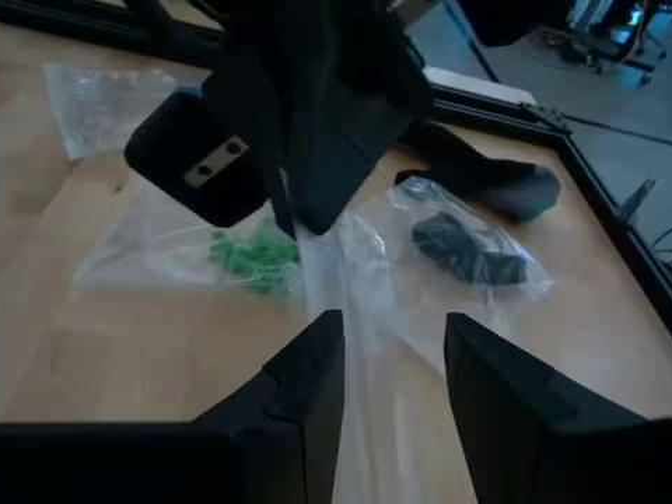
### Which of the spot at (20, 417) or the spot at (634, 130) is the shorter distance from the camera?
spot at (20, 417)

### What's the depth of the spot at (431, 391) in this frame (m)?
0.292

### Tell me how far into the scene the spot at (525, 387) sits, measured from the camera. I need it in m.
0.067

### Estimate how far from the lens the spot at (508, 451) is. I need it in m.
0.068

### Calculate the distance from the spot at (662, 109) to the spot at (508, 451). I need it in m.
4.031

### Given the spot at (662, 109) and the spot at (374, 94), return the one closer to the camera.
spot at (374, 94)

### If I drew a straight line from the spot at (374, 94) to the spot at (634, 130), how long would it be (m)?
3.266

